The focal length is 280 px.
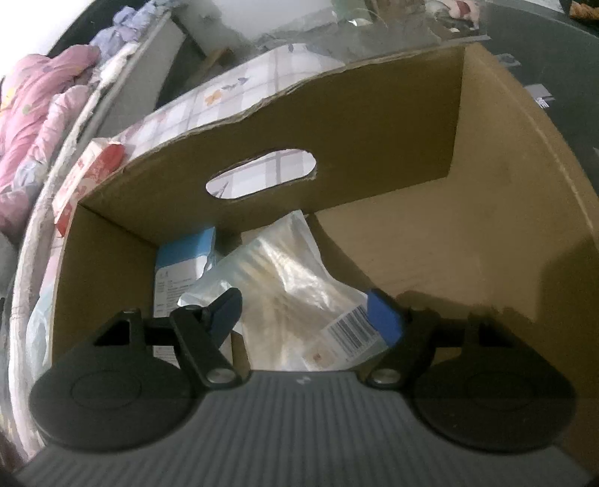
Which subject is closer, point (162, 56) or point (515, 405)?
point (515, 405)

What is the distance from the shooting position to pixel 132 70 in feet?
2.587

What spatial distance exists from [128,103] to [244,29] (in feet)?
2.983

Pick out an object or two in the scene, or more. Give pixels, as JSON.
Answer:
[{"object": "cardboard box", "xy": [486, 232]}, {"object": "blue-and-white pack", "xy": [184, 262]}, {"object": "clear crinkled packet", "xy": [300, 285]}]

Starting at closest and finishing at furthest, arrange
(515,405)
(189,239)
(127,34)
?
(515,405)
(189,239)
(127,34)

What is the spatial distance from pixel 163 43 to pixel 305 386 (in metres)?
1.546

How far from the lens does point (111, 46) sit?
80.2cm

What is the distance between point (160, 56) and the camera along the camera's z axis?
1.001 metres

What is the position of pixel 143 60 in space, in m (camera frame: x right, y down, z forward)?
(-0.673, -0.717, 0.859)

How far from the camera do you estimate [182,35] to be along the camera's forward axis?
1.220 meters

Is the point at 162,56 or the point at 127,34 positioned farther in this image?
the point at 162,56

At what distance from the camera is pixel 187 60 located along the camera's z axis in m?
1.296

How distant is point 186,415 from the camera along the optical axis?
0.140 ft

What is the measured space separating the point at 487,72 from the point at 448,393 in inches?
5.44

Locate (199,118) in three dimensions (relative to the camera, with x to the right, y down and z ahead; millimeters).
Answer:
(-119, -128, 281)

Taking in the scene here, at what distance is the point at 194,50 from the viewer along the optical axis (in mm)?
1344

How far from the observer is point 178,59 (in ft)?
3.953

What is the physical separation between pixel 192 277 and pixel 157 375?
0.166 m
